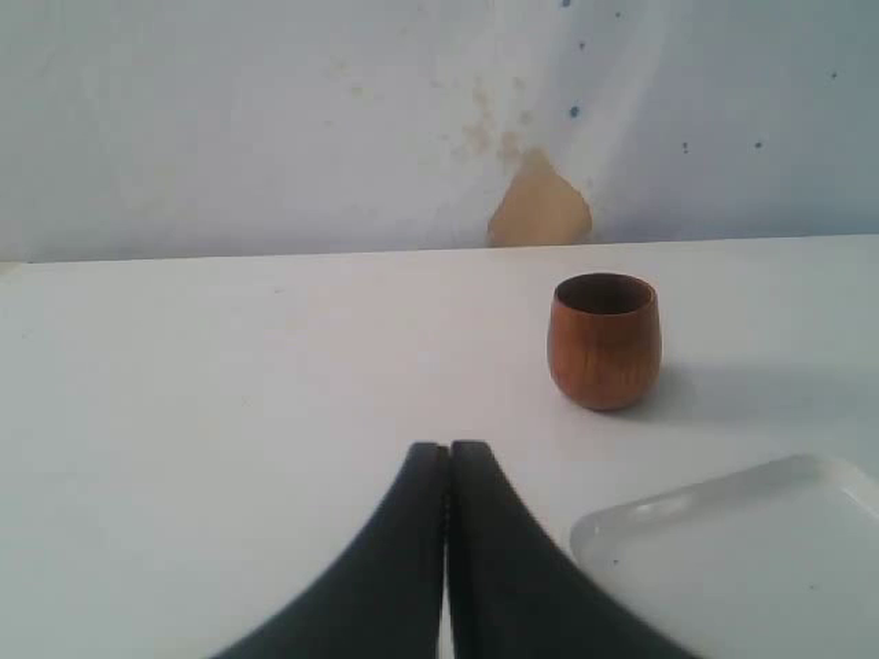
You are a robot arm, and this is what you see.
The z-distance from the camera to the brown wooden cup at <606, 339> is 16.4 in.
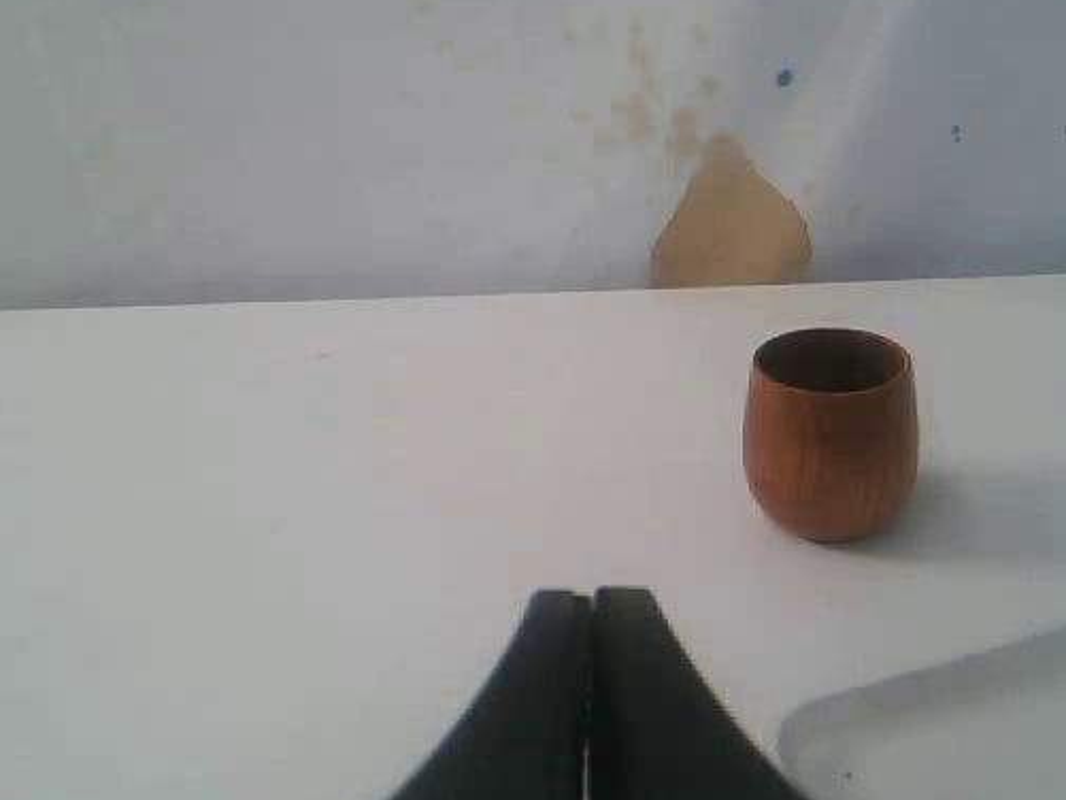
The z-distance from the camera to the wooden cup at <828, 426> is 16.4 in.
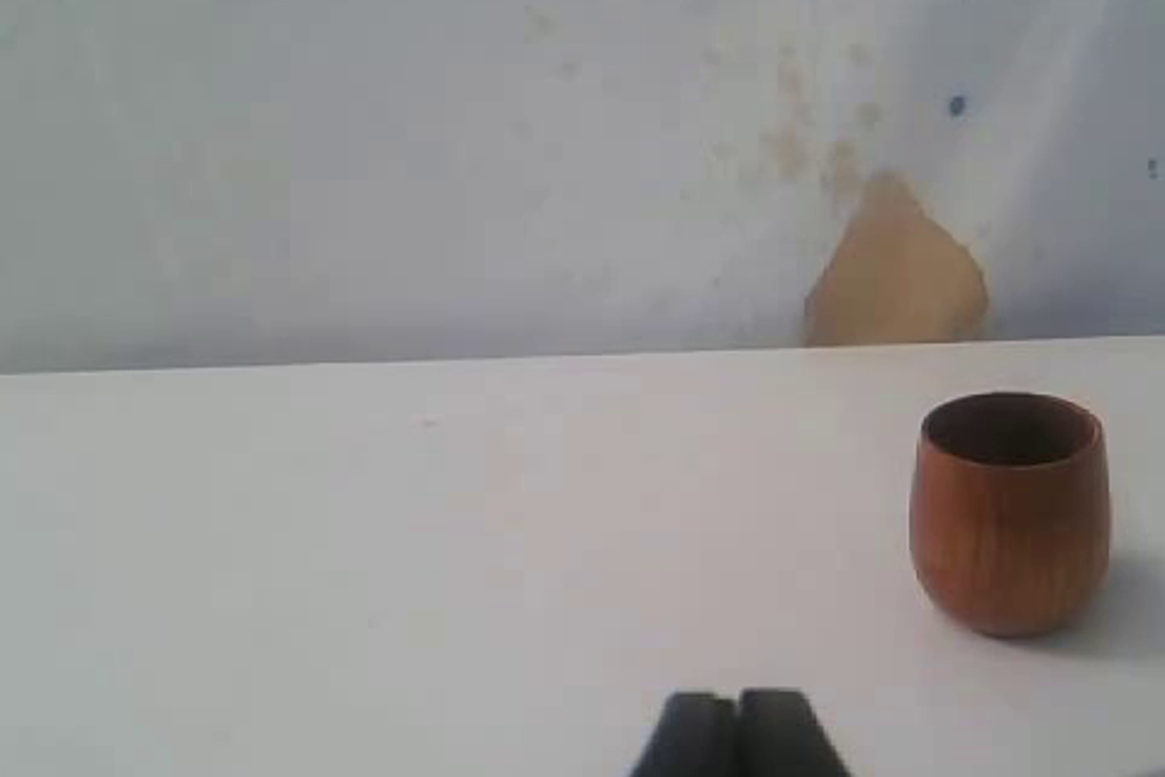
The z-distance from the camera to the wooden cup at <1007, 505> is 16.4 in.
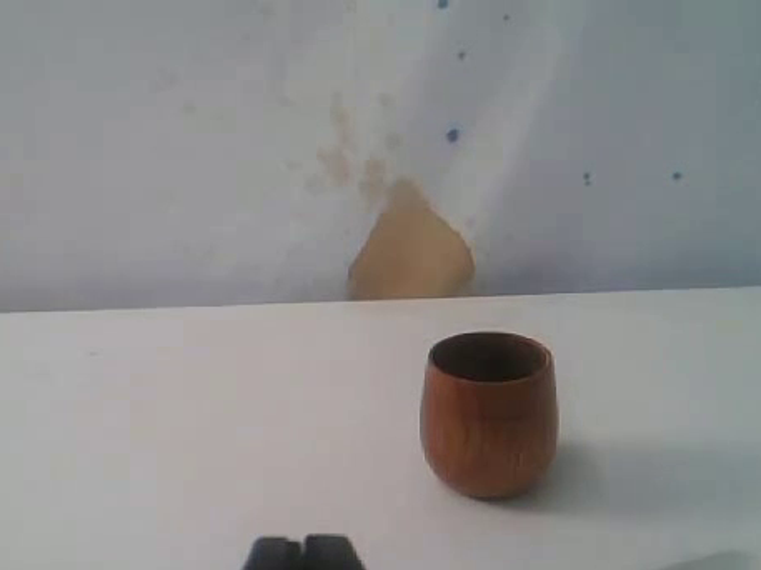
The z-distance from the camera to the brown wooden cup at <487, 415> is 16.2 in.
